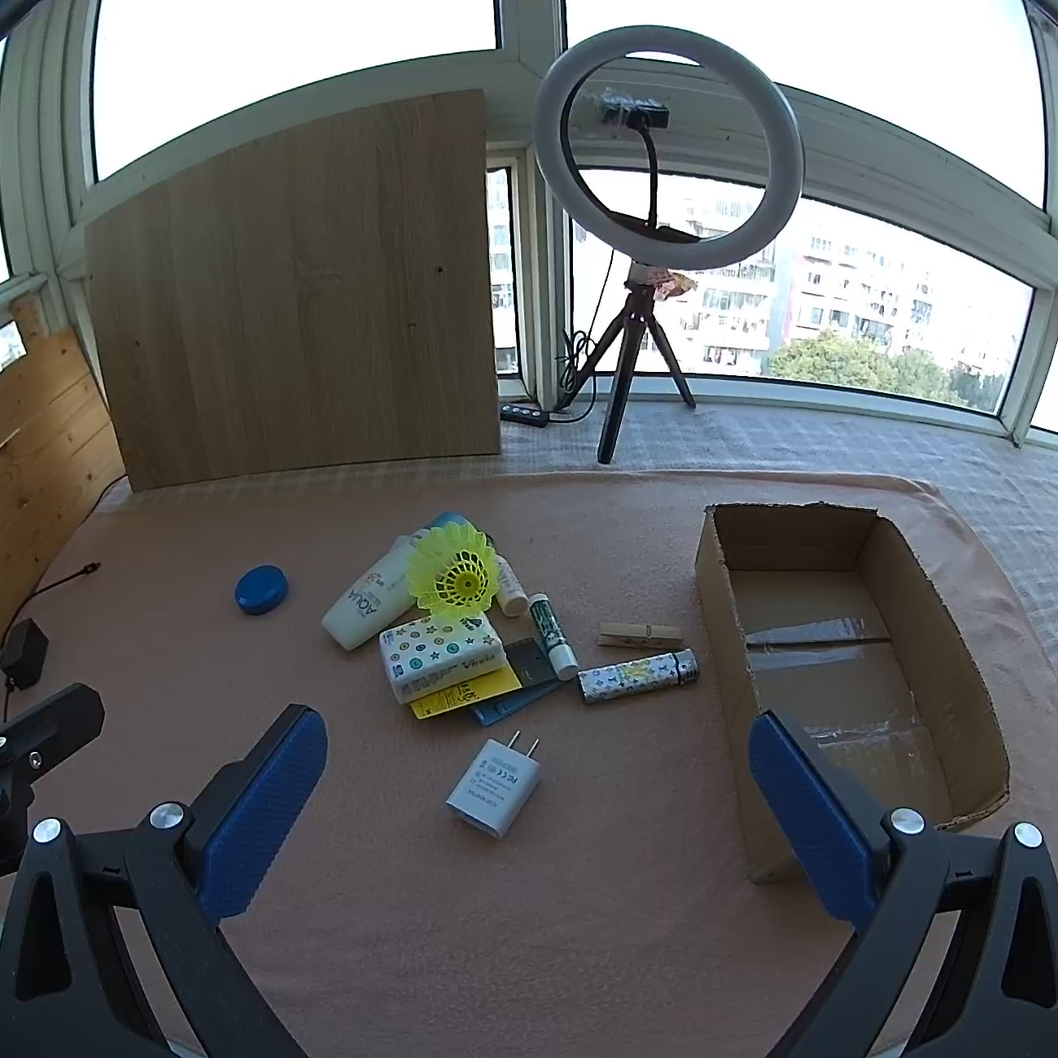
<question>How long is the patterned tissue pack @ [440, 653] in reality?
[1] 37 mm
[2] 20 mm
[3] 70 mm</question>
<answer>3</answer>
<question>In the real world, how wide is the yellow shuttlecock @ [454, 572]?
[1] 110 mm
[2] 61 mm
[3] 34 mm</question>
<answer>2</answer>
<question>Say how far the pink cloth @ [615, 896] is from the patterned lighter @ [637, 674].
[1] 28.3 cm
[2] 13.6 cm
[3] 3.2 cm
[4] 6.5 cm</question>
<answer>2</answer>
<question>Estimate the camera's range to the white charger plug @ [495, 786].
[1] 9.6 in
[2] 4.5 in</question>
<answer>1</answer>
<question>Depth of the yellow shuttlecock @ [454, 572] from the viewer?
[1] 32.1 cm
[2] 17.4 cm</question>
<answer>1</answer>
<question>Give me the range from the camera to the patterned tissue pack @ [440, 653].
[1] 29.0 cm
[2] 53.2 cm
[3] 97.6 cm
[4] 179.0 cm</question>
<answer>1</answer>
